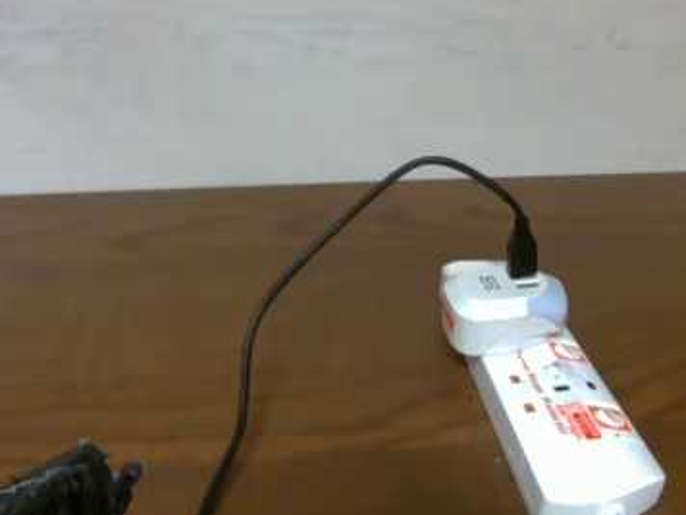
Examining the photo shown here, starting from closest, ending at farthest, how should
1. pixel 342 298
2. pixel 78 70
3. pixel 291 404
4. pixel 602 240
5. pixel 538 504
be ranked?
pixel 538 504
pixel 291 404
pixel 342 298
pixel 602 240
pixel 78 70

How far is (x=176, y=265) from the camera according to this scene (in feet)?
1.612

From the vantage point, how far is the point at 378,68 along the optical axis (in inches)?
22.55

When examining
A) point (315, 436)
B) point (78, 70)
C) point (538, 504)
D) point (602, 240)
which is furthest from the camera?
point (78, 70)

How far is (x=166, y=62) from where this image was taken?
55.9cm

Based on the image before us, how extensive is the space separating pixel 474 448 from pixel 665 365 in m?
0.146

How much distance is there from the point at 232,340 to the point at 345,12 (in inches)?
12.18

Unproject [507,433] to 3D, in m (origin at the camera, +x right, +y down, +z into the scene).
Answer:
(0.082, 0.087, 0.303)

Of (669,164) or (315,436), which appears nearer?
(315,436)

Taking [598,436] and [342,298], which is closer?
[598,436]

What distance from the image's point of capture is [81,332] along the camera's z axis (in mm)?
419

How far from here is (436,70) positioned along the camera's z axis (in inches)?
22.71

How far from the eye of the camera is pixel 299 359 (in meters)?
0.387

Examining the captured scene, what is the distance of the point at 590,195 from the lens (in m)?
0.592

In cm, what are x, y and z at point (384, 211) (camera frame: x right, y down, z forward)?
(3.9, -4.2, 56.8)

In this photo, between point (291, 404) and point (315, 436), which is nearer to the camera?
point (315, 436)

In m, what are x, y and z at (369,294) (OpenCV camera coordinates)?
(0.020, 0.026, 0.449)

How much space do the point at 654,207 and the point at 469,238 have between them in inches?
7.79

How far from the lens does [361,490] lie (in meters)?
0.297

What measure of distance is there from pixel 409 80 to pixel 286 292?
24.8cm

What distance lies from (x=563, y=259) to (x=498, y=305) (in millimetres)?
180

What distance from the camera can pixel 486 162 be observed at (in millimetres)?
625

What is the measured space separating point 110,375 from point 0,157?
311mm
